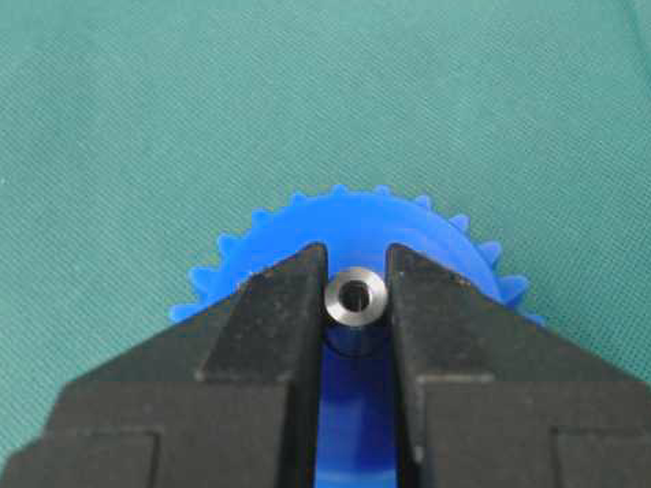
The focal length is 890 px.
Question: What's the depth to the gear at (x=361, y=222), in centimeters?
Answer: Approximately 18.1 cm.

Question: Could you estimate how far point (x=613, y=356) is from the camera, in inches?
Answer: Estimated at 8.3 in.

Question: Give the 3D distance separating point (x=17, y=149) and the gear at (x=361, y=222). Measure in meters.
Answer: Straight line: 0.113 m.

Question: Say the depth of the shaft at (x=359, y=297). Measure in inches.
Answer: The camera is 5.7 in from the shaft at (x=359, y=297).

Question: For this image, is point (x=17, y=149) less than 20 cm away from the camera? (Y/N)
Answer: N

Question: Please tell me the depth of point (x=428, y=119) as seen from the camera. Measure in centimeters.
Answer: Approximately 24.4 cm.

